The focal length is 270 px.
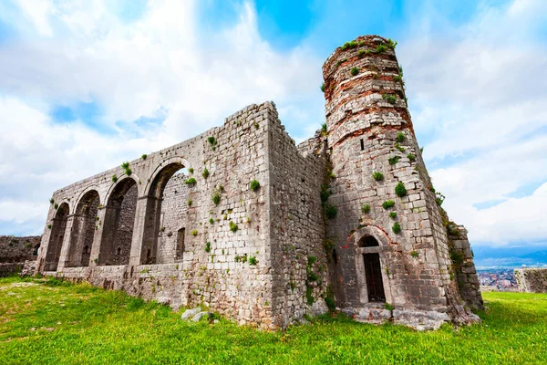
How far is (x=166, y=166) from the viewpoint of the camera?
12984 millimetres

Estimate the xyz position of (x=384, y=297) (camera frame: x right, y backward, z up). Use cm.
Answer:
(387, -959, -403)

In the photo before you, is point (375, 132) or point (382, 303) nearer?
point (382, 303)

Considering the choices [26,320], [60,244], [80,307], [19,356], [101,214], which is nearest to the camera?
[19,356]

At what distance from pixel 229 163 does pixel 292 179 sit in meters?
2.38

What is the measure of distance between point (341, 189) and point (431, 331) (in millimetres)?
5540

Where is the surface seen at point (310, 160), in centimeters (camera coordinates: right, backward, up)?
(153, -1141, 93)

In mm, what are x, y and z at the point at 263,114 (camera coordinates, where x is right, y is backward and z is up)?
(-364, -9547, 2361)

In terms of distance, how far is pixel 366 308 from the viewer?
9.17 metres

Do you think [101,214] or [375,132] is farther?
[101,214]

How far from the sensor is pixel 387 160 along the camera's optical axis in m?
10.2

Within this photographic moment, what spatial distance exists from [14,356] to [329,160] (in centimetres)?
1141

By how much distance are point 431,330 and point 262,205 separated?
5837 millimetres

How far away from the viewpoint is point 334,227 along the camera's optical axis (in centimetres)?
1090

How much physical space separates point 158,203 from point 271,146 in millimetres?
7466

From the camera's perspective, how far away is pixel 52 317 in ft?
28.3

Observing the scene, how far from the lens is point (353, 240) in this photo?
33.6ft

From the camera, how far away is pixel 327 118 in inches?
518

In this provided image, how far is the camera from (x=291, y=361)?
5484 millimetres

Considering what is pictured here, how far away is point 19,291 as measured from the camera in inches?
461

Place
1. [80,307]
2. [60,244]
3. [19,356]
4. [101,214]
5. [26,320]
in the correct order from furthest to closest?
[60,244], [101,214], [80,307], [26,320], [19,356]

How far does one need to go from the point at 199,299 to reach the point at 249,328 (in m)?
2.61

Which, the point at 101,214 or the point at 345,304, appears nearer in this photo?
the point at 345,304
